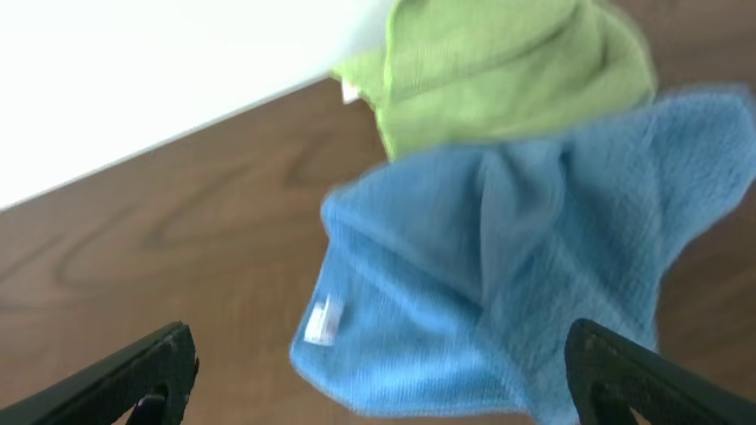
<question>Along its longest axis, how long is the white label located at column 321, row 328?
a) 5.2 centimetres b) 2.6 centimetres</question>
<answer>b) 2.6 centimetres</answer>
